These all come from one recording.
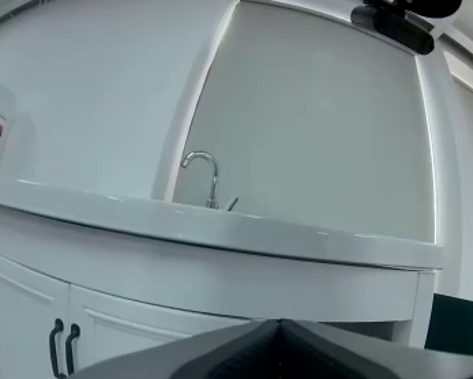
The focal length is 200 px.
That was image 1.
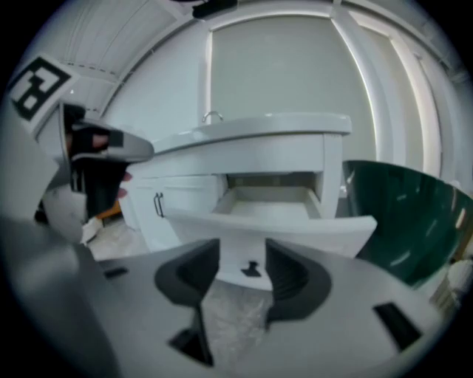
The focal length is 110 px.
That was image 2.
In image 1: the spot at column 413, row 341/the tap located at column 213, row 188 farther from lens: the tap located at column 213, row 188
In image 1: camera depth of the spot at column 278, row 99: 1.108 m
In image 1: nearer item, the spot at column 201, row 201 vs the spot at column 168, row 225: the spot at column 168, row 225
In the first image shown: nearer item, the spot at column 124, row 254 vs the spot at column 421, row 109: the spot at column 124, row 254
